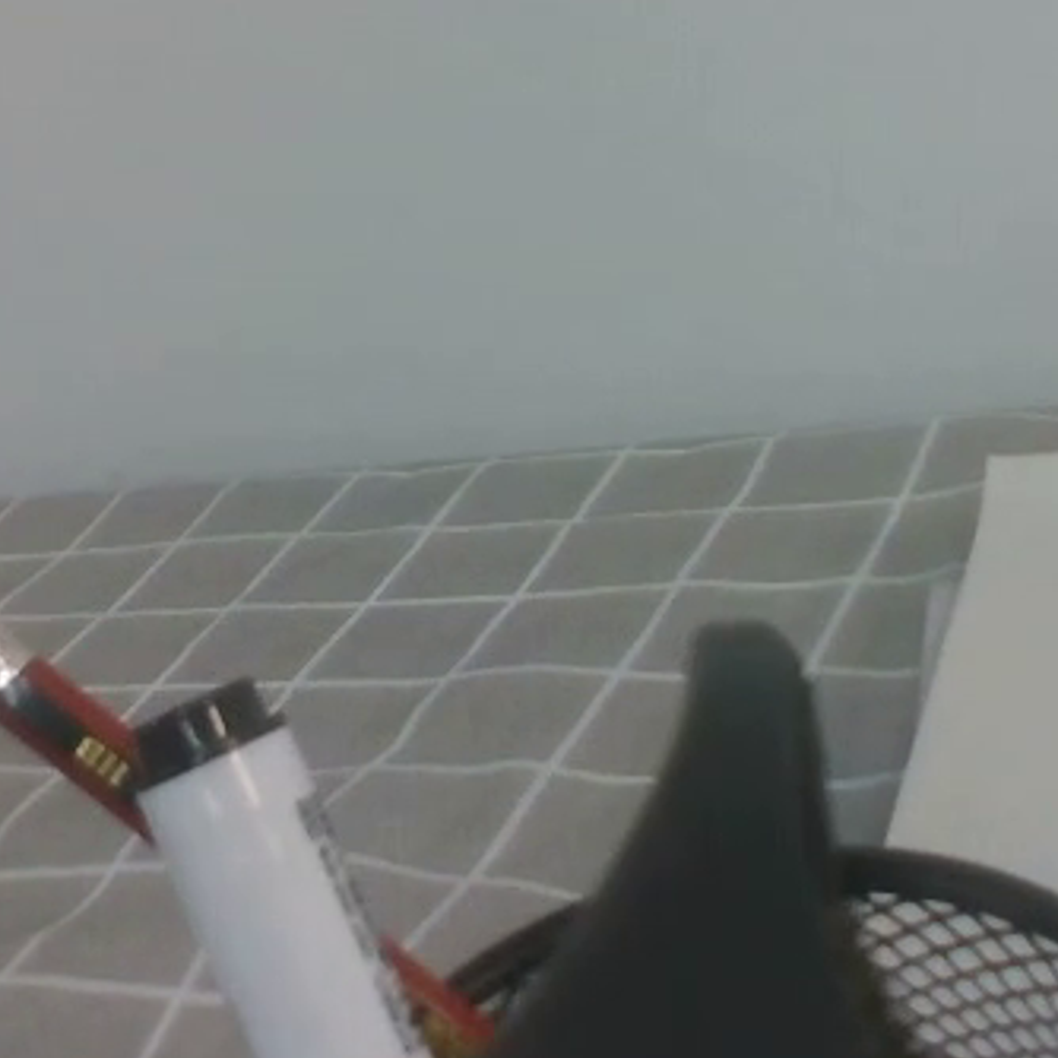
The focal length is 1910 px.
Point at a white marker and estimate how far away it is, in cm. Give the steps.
Location: (229, 799)
Opposite edges: (207, 954), (352, 892)
Size in the image = √((352 − 207)² + (954 − 892)²) = 158 px
Real size ≈ 1.4 cm
Depth = focal length × real size ÷ size in the image = 1910 × 1.4 ÷ 158 = 16.9 cm
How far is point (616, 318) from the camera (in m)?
0.56
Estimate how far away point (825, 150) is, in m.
0.50
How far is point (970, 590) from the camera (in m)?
0.42
